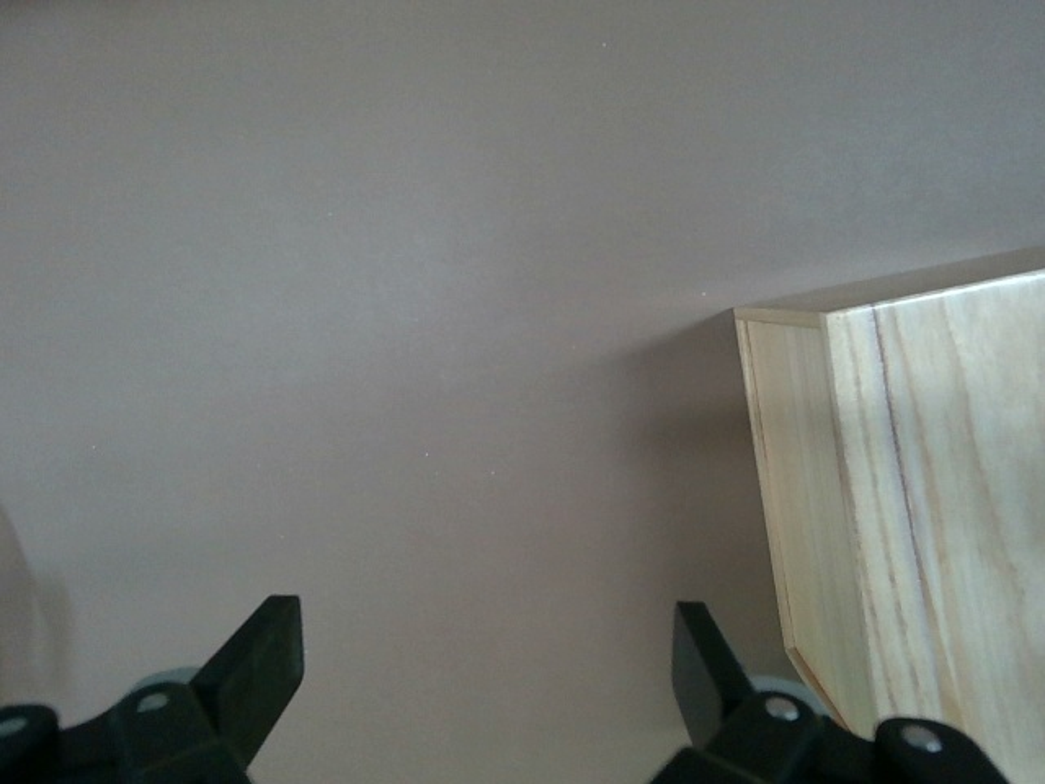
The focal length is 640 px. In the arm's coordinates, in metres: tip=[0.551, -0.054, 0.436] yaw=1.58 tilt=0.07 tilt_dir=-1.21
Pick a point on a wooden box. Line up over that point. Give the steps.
Wooden box: at (898, 387)
Going straight down, the gripper lands at: (548, 411)
Error right in the image ≈ 0.214 m
Error up in the image ≈ 0.041 m
Image right, in the arm's axes = (cos(yaw), sin(yaw)) = (cos(1.58), sin(1.58)) = (-0.009, 1.000)
Image up, in the arm's axes = (-sin(yaw), cos(yaw)) = (-1.000, -0.009)
Move = error right · image right + error up · image up = 0.214 · (-0.009, 1.000) + 0.041 · (-1.000, -0.009) = (-0.043, 0.214) m
Target = tip + move = (0.551, -0.054) + (-0.043, 0.214) = (0.508, 0.160) m
Distance to move = √((-0.043)² + 0.214²) = 0.218 m
Lined up before moving (within 0.02 m)? 0.218 ≥ 0.02, so no
